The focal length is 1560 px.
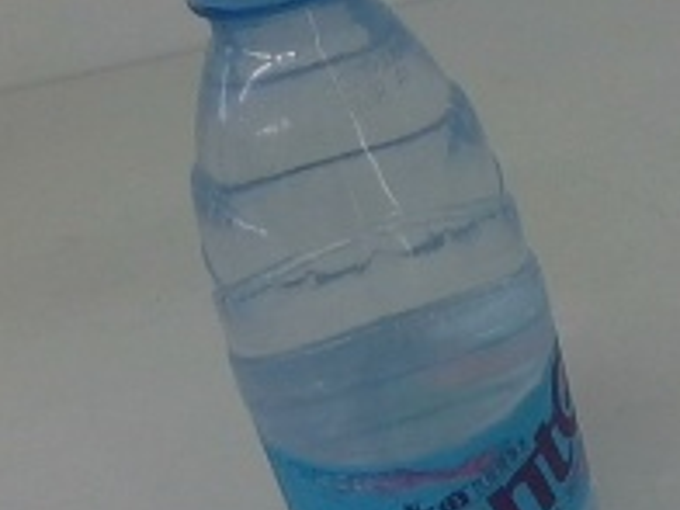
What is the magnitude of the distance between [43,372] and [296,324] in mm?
201

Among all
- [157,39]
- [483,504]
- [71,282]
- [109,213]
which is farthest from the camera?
[157,39]

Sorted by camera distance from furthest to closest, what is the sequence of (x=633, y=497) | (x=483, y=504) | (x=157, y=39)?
(x=157, y=39) > (x=633, y=497) > (x=483, y=504)

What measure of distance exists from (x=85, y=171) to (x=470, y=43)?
15.3 cm

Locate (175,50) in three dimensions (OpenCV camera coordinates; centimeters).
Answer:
(-6.9, -8.6, 66.3)

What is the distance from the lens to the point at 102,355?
470mm

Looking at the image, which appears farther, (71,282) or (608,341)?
(71,282)

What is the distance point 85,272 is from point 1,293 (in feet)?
0.091

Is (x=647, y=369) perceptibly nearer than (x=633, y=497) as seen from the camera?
No

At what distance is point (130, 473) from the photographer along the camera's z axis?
0.416 m

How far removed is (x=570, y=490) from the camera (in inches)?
12.56

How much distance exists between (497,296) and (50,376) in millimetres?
210

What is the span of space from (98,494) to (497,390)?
151 millimetres

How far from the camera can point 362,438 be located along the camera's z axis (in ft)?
0.973

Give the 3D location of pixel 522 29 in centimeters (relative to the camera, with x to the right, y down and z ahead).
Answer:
(7.0, -8.6, 59.7)

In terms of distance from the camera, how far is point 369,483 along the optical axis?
30.0 centimetres

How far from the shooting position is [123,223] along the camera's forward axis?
0.541 meters

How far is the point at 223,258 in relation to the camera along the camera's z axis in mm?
291

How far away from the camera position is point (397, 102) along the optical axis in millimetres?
277

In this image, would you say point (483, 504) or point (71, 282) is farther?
point (71, 282)

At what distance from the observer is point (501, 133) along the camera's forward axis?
0.528m

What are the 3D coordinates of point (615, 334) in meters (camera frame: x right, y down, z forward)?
(0.073, 0.021, 0.413)

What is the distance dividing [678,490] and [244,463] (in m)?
0.114
